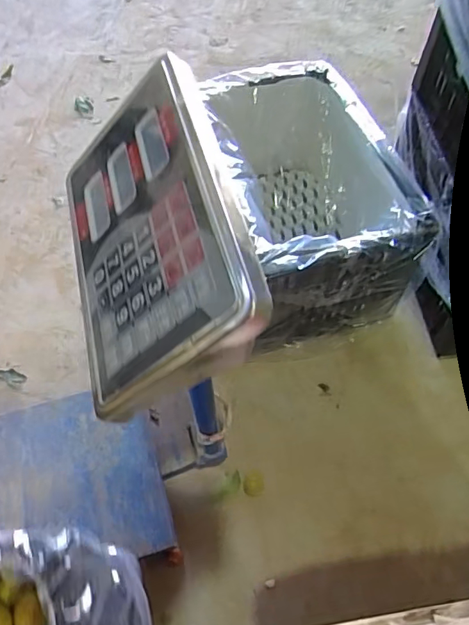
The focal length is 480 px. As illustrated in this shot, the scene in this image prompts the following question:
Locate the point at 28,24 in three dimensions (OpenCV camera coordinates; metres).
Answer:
(-0.714, -1.001, 1.679)

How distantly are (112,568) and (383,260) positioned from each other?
0.60 m

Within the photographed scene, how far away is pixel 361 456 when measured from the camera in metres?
0.89

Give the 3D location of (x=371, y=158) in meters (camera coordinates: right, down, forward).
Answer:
(0.250, -0.281, 0.885)

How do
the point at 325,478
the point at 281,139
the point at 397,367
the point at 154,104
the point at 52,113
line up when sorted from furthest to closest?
1. the point at 52,113
2. the point at 281,139
3. the point at 397,367
4. the point at 325,478
5. the point at 154,104

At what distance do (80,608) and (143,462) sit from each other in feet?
1.38

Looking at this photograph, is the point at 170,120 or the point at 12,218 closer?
the point at 170,120

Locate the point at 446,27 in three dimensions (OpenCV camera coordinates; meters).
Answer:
(0.363, -0.487, 0.827)

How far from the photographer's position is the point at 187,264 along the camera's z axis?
0.29m

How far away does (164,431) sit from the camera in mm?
925

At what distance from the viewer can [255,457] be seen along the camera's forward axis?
2.917ft

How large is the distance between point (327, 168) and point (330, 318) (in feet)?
1.26

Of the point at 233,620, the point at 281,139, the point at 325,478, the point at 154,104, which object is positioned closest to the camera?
the point at 154,104

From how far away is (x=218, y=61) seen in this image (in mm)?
1525

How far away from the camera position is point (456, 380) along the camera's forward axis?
37.84 inches

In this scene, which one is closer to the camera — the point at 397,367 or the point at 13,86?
the point at 397,367

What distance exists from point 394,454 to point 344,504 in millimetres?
139

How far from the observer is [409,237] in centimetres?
78.3

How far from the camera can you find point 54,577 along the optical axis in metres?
0.40

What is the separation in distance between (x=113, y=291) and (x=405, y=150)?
912 millimetres

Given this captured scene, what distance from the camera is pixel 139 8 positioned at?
5.551ft

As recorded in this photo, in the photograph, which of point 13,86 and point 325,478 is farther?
point 13,86

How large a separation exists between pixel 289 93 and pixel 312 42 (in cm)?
65.2
